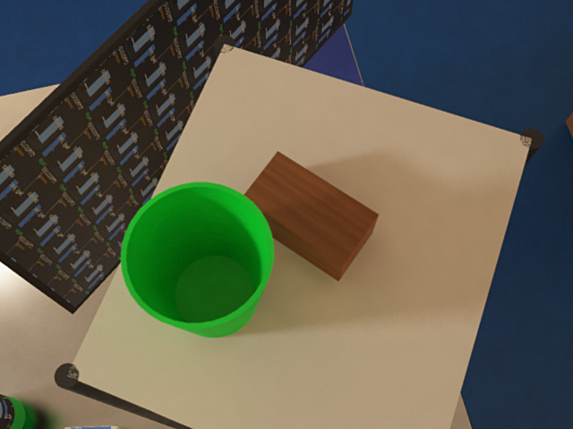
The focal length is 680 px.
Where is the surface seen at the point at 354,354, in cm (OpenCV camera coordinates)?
(4.3, 8.9, 43.4)

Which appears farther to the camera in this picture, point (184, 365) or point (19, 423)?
point (19, 423)

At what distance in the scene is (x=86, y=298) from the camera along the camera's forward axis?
2.755ft

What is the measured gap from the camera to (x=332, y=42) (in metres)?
1.146

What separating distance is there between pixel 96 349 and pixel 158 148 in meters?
0.351

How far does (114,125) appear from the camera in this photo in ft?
2.096

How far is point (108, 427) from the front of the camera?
2.653ft

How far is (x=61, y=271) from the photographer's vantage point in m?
0.736

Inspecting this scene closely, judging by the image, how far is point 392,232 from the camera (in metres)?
0.463

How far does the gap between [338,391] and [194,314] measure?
10.4cm

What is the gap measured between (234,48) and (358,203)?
0.170 m

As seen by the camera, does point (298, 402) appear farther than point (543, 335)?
No

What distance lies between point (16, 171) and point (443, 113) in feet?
1.135

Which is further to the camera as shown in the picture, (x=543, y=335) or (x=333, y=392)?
(x=543, y=335)

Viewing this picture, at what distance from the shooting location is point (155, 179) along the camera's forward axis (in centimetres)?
78.9

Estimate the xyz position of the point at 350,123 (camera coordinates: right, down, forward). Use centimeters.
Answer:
(4.6, -6.6, 49.3)

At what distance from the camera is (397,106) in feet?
1.632
